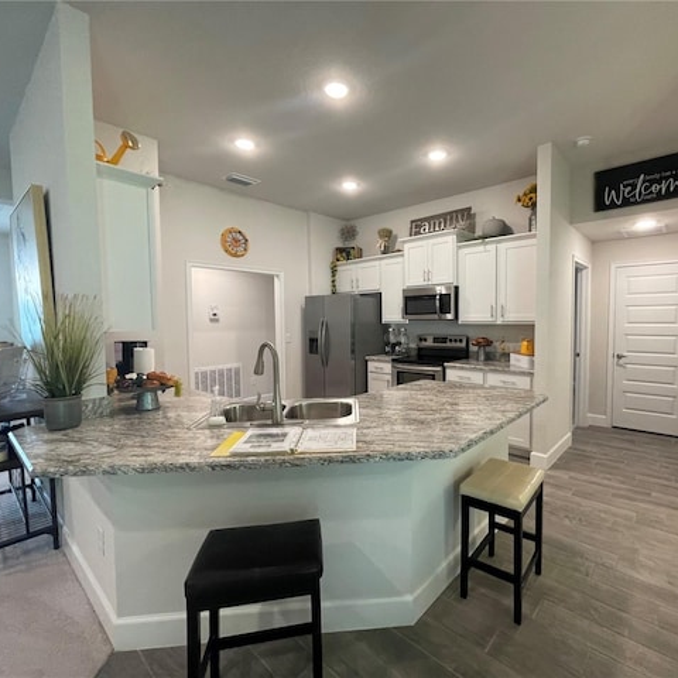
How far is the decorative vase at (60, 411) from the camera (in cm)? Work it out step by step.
Endpoints: (43, 413), (82, 413)
Real span ≈ 16.7 cm
Apparent span = 82 - 43 = 39 px
Focal length ≈ 370 px
Distance = focal length · real span / apparent span = 370 · 16.7 / 39 = 158.4 cm
